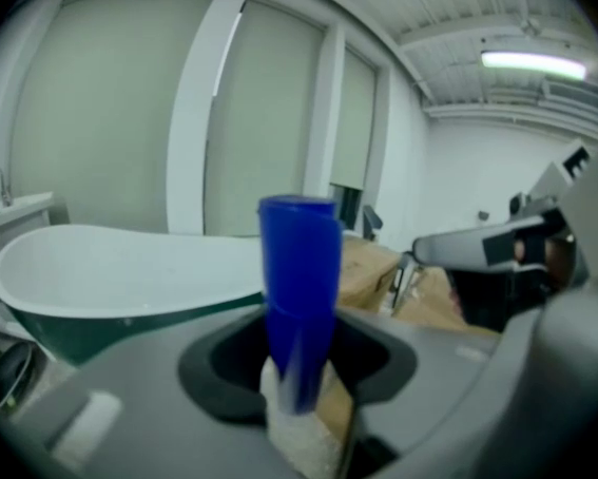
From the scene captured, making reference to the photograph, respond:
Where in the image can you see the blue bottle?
(300, 286)

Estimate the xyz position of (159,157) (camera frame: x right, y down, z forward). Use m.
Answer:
(-0.807, -0.461, 0.668)

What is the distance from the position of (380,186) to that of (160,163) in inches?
74.22

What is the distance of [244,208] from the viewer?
1116mm

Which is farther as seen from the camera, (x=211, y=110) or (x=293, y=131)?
(x=293, y=131)

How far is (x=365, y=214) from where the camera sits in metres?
1.233

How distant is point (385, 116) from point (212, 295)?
2.111 metres

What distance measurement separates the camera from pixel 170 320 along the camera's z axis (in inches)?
13.08

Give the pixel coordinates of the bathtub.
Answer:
(116, 275)

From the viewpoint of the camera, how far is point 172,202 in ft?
2.357

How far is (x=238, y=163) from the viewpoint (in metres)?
0.968

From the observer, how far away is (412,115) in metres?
1.539

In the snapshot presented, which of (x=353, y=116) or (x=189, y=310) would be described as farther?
(x=353, y=116)

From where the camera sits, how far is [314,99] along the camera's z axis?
1.043 m

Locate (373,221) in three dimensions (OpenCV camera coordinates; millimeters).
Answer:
(693, -164, 1389)

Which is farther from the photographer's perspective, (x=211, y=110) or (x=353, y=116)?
(x=353, y=116)

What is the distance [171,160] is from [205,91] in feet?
1.421

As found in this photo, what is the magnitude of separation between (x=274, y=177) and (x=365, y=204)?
1092 millimetres

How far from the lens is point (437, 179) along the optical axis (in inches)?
81.22
